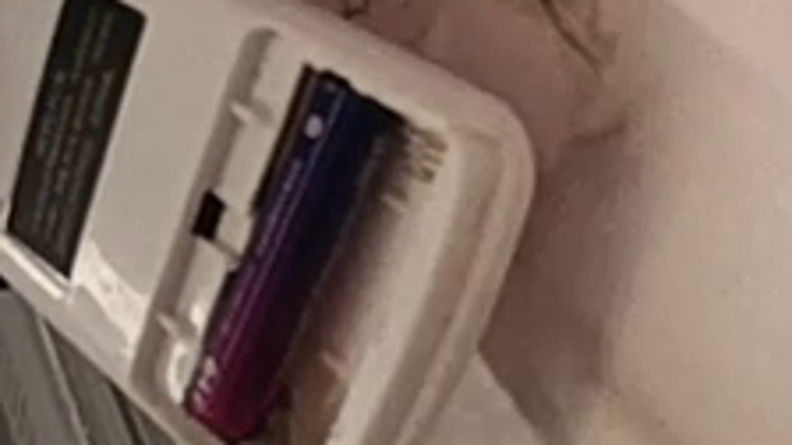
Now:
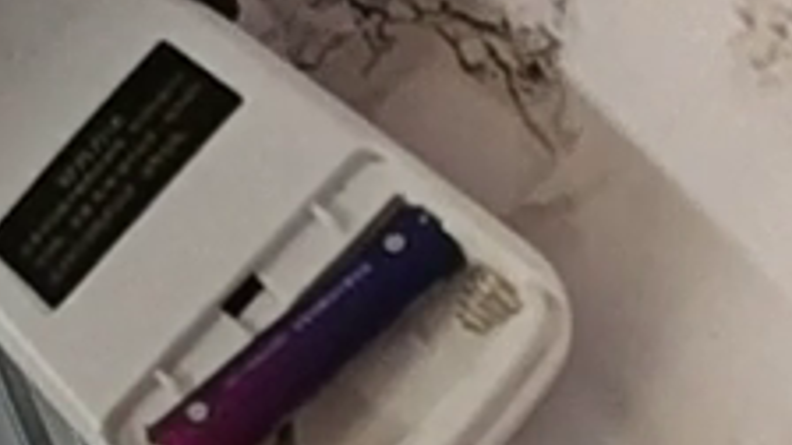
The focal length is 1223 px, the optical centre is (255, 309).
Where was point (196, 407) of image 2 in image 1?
moved
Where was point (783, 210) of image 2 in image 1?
out of view
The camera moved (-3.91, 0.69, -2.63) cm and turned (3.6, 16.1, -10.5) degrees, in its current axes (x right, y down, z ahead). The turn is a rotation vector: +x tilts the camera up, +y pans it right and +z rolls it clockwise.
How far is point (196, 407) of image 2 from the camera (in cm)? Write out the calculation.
Same point in image 1: it moved, so can't triangulate
Depth ≈ 14.2 cm
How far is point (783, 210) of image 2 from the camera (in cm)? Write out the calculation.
Same point in image 1: out of view, so can't triangulate
Depth ≈ 14.3 cm
